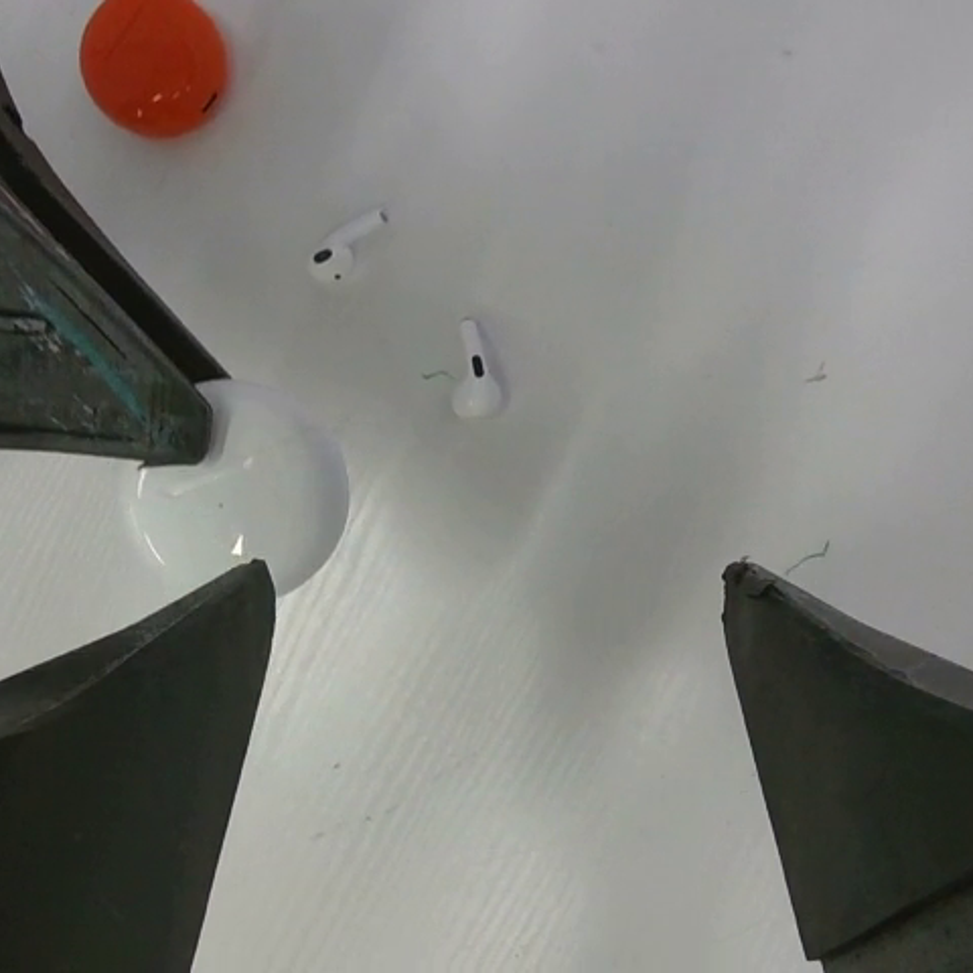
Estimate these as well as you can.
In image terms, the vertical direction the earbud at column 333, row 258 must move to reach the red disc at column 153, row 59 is up.
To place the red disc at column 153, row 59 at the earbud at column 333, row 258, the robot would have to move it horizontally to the right in the image.
